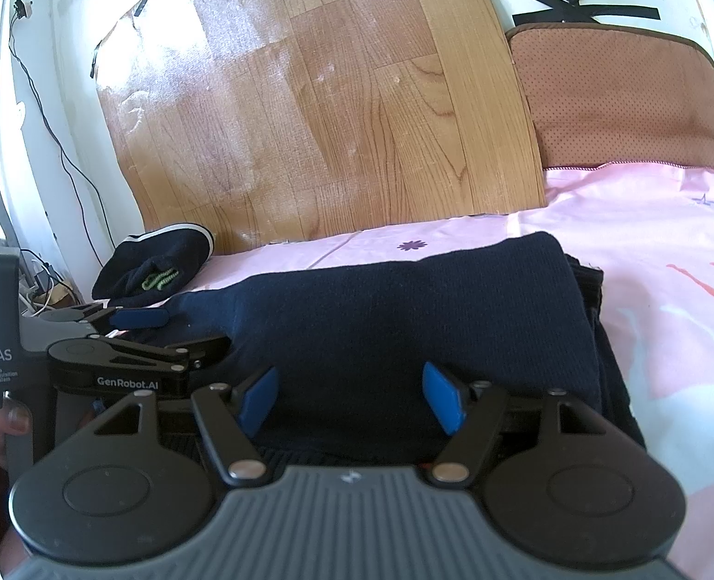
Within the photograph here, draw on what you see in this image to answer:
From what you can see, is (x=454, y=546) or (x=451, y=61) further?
(x=451, y=61)

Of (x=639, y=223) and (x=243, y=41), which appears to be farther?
(x=243, y=41)

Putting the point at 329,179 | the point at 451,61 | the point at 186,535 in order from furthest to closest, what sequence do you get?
the point at 329,179 > the point at 451,61 > the point at 186,535

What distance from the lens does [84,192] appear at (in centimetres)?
100.5

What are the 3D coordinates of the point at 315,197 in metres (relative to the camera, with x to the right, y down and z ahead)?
(-0.056, -0.128, 0.459)

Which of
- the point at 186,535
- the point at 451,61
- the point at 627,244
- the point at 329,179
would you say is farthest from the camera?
the point at 329,179

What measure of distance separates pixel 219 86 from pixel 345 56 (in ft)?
0.73

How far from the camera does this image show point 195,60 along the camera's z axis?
0.43 meters

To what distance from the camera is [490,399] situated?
0.08 metres

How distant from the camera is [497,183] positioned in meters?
0.34

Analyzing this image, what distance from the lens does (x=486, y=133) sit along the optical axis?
0.32 m

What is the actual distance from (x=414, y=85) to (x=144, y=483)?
0.40m

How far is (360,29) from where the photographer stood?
32.4 centimetres

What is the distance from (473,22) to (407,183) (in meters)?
0.21

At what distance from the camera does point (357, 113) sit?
37.8 cm

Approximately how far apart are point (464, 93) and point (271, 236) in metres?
0.35

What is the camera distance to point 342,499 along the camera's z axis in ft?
0.17

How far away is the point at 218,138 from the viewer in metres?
0.49

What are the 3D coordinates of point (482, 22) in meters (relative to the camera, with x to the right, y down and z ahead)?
(0.132, -0.286, 0.263)

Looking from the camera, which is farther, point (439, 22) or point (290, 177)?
point (290, 177)

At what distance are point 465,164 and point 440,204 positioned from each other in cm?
5.7

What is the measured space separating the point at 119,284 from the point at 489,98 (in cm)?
57.0

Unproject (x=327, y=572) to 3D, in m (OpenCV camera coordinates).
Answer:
(-0.004, 0.039, 0.035)
